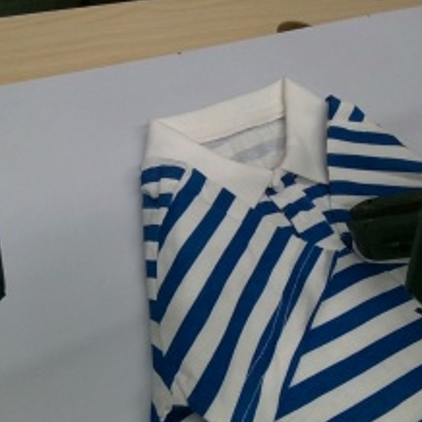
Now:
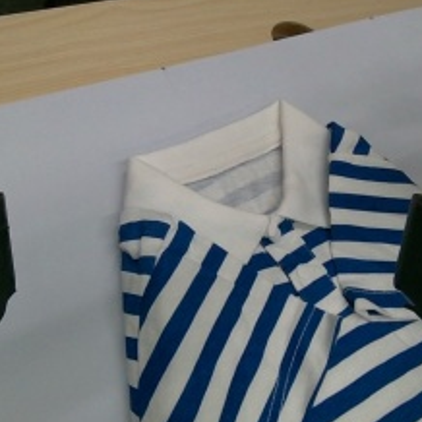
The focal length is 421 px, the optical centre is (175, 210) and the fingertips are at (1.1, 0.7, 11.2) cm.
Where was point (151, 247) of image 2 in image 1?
[169, 186]
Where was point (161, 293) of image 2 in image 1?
[177, 223]
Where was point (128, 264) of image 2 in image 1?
[149, 203]
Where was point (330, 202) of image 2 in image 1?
[328, 162]
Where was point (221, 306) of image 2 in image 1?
[230, 238]
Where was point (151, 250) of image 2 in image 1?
[169, 189]
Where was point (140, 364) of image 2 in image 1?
[158, 282]
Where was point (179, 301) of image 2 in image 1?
[192, 230]
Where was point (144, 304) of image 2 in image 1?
[162, 233]
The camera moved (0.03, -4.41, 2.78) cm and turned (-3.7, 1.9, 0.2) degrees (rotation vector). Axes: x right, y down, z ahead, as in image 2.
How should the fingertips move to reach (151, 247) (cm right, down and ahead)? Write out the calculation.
In image 1: (169, 186)
Lens distortion: small
Corrected for the turn = (169, 186) rotated by (3.7, -1.9, -0.2) degrees = (155, 159)
Disparity in y = 159 - 247 = -88 px
Pixels from centre = 159 - 210 = -51 px
Depth = (focal length * move down - pixels from centre * move ahead) / disparity = (421 * (-4.41) - (-51) * 2.78) / (-88) = (-1856.61 - (-141.78)) / (-88) = -1714.83 / (-88) = 19.5 cm
Right of the camera = (x - centre x) * depth / focal length = (151 - 175) * 19.5 / 421 = -1.1 cm
Down from the camera = (y - centre y) * depth / focal length = (247 - 210) * 19.5 / 421 = 1.7 cm
Offset = (right, down, depth) - fingertips = (-1.1, 1.7, 19.5) - (1.1, 0.7, 11.2) = (-2.2, 1.0, 8.3) cm
Between the fingers? no
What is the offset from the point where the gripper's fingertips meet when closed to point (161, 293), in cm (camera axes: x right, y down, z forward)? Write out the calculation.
In image 1: (177, 223)
Lens distortion: small
Corrected for the turn = (177, 223) rotated by (3.7, -1.9, -0.2) degrees = (163, 196)
Disparity in y = 196 - 293 = -97 px
Pixels from centre = 196 - 210 = -14 px
Depth = (focal length * move down - pixels from centre * move ahead) / disparity = (421 * (-4.41) - (-14) * 2.78) / (-97) = (-1856.61 - (-38.92)) / (-97) = -1817.69 / (-97) = 18.7 cm
Right of the camera = (x - centre x) * depth / focal length = (161 - 175) * 18.7 / 421 = -0.6 cm
Down from the camera = (y - centre y) * depth / focal length = (293 - 210) * 18.7 / 421 = 3.7 cm
Offset = (right, down, depth) - fingertips = (-0.6, 3.7, 18.7) - (1.1, 0.7, 11.2) = (-1.7, 3.0, 7.5) cm
Between the fingers? no
